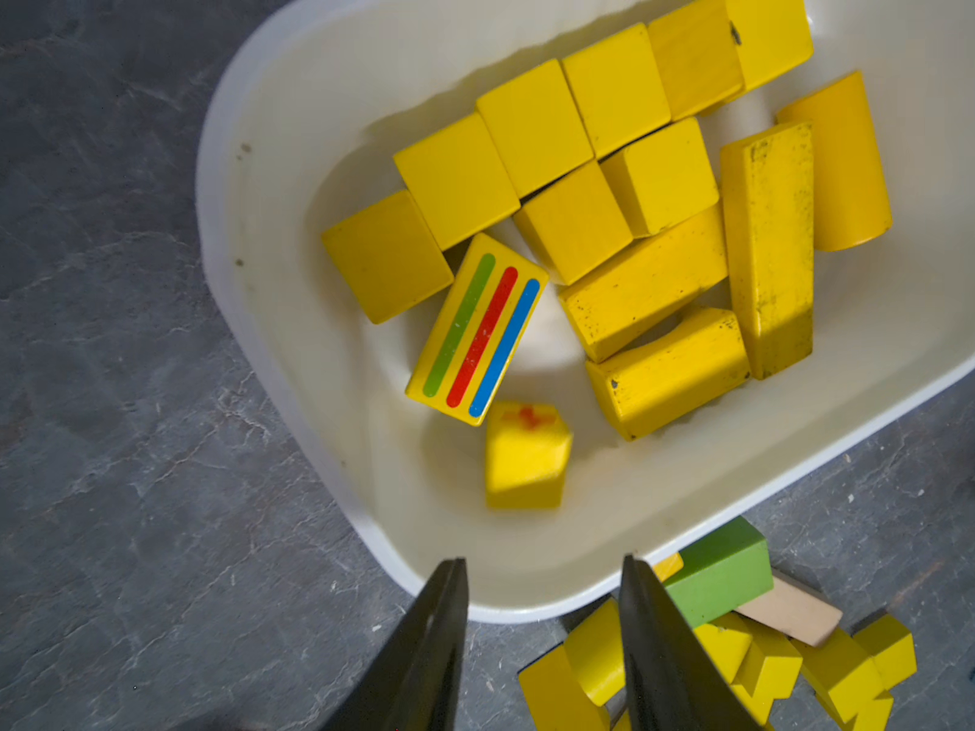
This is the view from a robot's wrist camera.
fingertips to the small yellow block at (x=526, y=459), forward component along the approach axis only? approx. 0.054 m
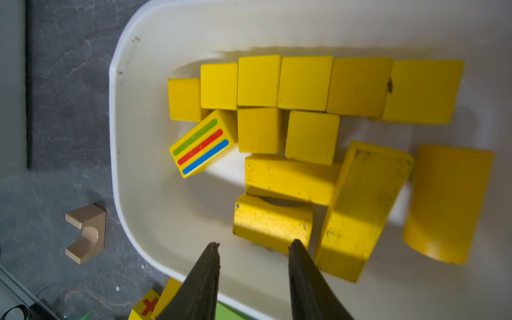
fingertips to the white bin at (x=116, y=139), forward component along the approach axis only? approx. 0.062 m
